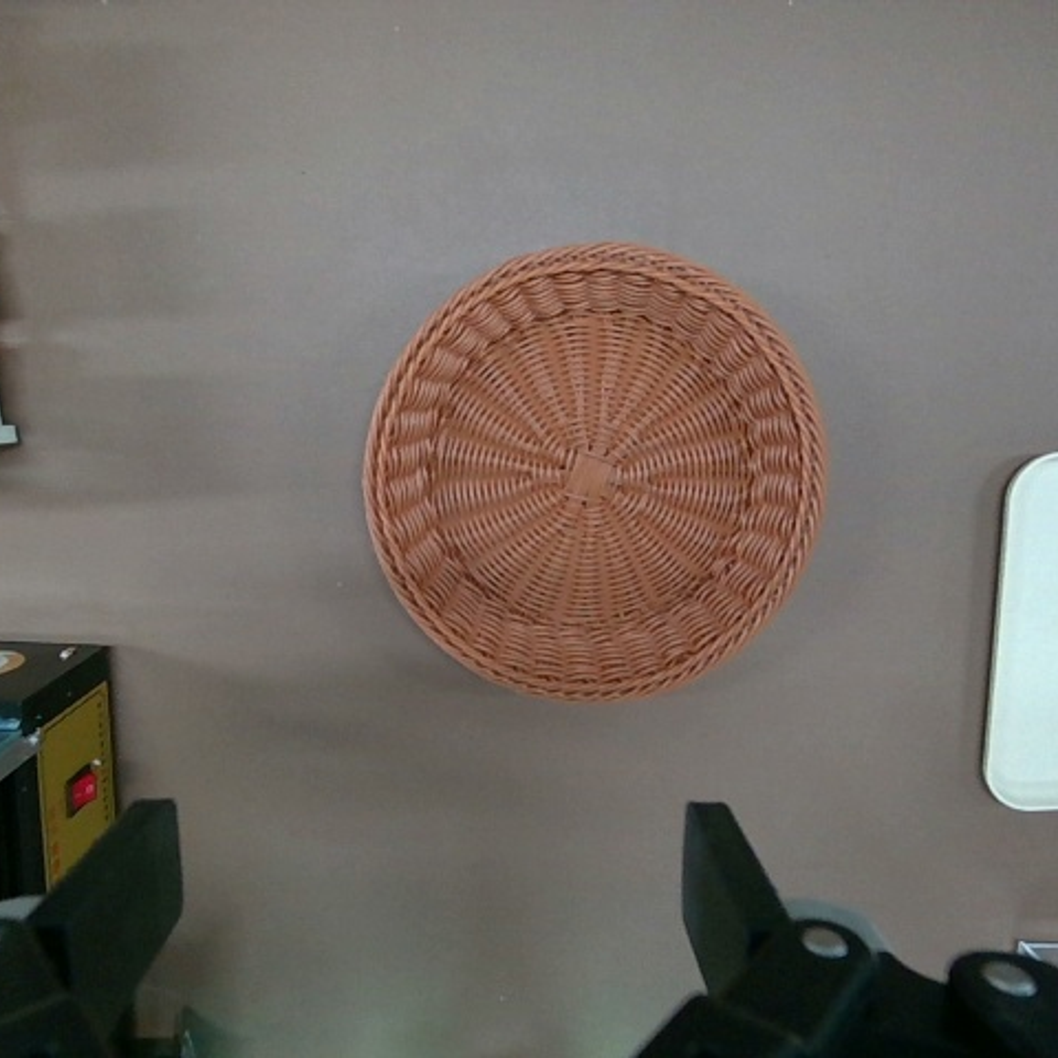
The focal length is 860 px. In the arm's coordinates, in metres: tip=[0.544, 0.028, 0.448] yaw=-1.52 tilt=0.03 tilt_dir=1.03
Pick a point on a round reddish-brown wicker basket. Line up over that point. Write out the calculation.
Round reddish-brown wicker basket: pixel (596, 461)
Where the gripper would land: (497, 524)
Gap right in the picture ~ 0.067 m
Gap up in the picture ~ 0.042 m
Picture right, in the arm's axes = (cos(yaw), sin(yaw)) = (cos(-1.52), sin(-1.52)) = (0.051, -0.999)
Picture up, in the arm's axes = (-sin(yaw), cos(yaw)) = (0.999, 0.051)
Move = gap right * picture right + gap up * picture up = 0.067 * (0.051, -0.999) + 0.042 * (0.999, 0.051) = (0.045, -0.065) m
Goal = tip + move = (0.544, 0.028) + (0.045, -0.065) = (0.589, -0.037) m
Distance to move = sqrt(0.045**2 + (-0.065)**2) = 0.079 m
Lined up before the move (within 0.02 m)? 0.079 >= 0.02, so no
